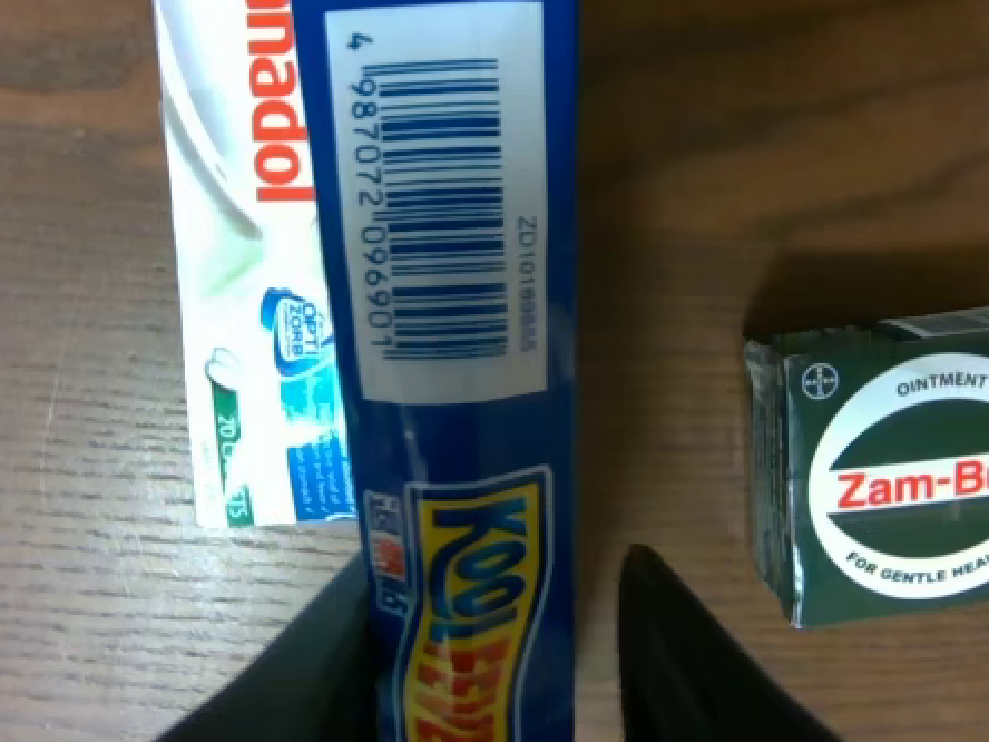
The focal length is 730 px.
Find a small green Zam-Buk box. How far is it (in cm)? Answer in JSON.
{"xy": [909, 417], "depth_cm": 15.0}
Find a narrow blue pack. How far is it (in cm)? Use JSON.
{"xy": [435, 18], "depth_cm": 6.0}
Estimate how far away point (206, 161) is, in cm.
13.4
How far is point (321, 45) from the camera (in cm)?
6.2
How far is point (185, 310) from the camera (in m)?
0.140
